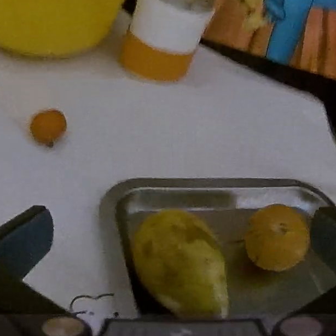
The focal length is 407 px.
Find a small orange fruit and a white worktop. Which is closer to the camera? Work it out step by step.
Small orange fruit: at (49, 126), depth ≈ 30.3 cm
White worktop: at (179, 126), depth ≈ 39.6 cm
Depths: 30.3 < 39.6
Closer to the camera: small orange fruit
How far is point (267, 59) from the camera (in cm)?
88.1
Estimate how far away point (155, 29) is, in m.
0.41
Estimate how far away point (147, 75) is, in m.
0.44
